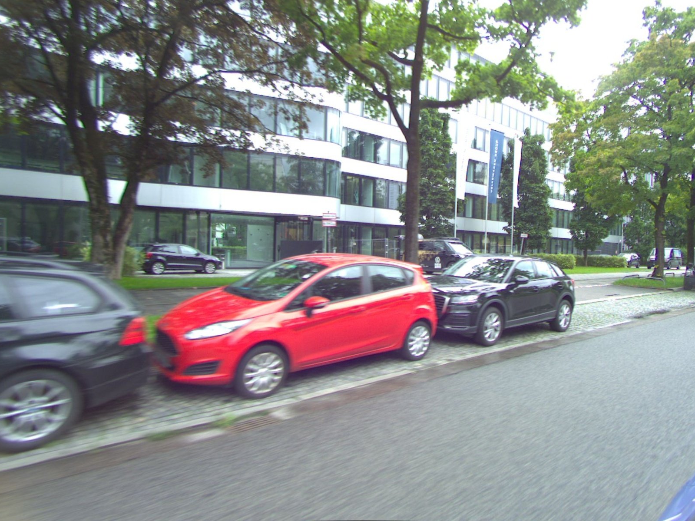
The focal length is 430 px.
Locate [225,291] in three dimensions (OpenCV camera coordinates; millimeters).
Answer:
(-1481, 359, 5316)

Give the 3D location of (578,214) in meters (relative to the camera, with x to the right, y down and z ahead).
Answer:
(25.89, -4.93, 47.12)

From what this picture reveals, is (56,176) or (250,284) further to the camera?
(56,176)

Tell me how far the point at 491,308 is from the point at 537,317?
5.01 feet

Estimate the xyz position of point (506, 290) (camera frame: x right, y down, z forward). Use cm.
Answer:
(280, 51, 747)

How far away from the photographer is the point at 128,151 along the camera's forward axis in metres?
13.9

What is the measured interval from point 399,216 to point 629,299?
1702 cm

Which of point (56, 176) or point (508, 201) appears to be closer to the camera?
point (56, 176)

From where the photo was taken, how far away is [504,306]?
748cm

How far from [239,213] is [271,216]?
241cm

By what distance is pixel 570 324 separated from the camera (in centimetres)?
892

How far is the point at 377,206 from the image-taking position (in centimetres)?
3278

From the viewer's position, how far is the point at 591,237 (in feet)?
149

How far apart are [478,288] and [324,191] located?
78.1 ft

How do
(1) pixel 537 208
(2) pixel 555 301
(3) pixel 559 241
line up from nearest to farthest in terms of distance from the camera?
(2) pixel 555 301 → (1) pixel 537 208 → (3) pixel 559 241

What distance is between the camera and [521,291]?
7.72 metres

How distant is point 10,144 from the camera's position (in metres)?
19.7

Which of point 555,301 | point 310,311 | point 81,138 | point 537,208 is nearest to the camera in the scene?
point 310,311

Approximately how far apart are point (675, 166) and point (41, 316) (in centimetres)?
2481

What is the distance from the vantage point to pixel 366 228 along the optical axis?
1311 inches

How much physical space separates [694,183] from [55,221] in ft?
112

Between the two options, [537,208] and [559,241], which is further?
[559,241]

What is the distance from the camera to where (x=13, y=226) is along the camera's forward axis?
19.9 m
